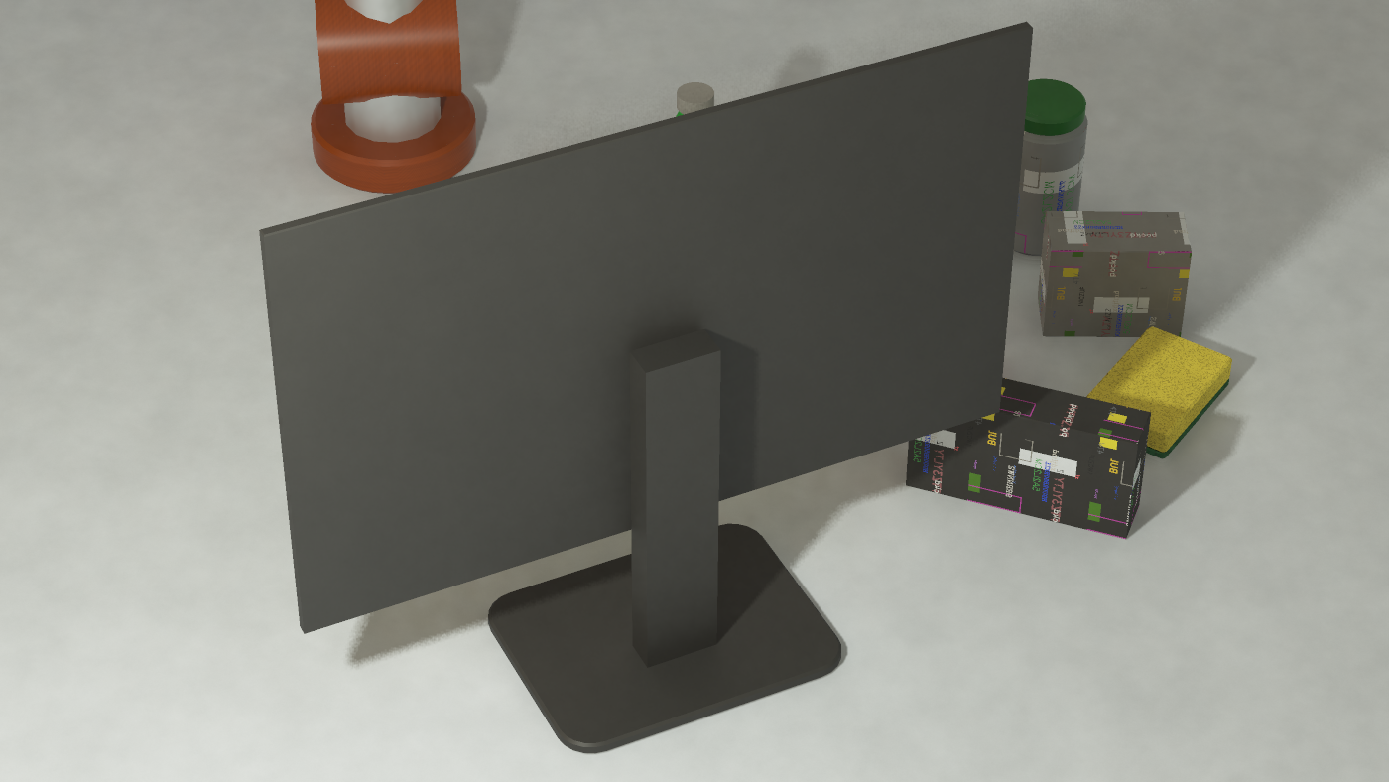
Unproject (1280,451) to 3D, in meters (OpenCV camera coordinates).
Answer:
(0.453, 0.046, 2.432)

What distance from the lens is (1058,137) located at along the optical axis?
254.5cm

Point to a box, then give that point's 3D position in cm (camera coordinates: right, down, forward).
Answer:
(1113, 273), at (33.3, -9.3, 249.7)

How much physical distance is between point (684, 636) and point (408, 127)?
2.120ft

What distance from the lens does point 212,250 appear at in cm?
262.3

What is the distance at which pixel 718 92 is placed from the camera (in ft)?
9.209

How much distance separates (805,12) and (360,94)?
47.8cm

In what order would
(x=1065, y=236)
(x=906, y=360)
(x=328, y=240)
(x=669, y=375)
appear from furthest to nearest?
(x=1065, y=236)
(x=906, y=360)
(x=669, y=375)
(x=328, y=240)

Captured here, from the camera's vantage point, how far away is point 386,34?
261.2 centimetres

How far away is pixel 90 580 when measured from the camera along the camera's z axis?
2.312 metres

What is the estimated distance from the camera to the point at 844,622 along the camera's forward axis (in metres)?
2.282

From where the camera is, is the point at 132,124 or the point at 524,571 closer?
the point at 524,571

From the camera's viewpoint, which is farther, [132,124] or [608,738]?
[132,124]

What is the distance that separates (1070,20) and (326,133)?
70.4cm

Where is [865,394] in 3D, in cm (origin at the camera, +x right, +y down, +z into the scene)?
(12.0, 0.2, 220.5)

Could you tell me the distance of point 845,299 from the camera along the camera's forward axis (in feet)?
7.022

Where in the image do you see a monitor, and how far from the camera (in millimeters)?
[646,370], 2061 millimeters

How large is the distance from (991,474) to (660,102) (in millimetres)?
596

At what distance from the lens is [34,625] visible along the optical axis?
2275mm
